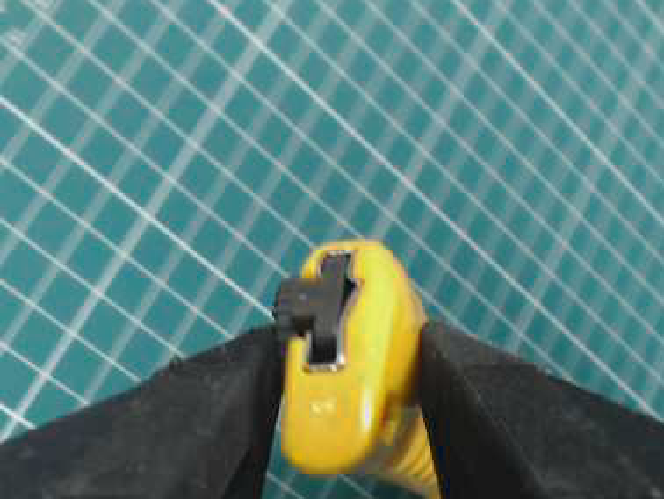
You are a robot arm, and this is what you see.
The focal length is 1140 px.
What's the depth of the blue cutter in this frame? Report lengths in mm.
Not found.

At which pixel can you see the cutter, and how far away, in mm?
column 341, row 394, 136 mm

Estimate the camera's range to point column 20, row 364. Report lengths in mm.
Roughly 208 mm.

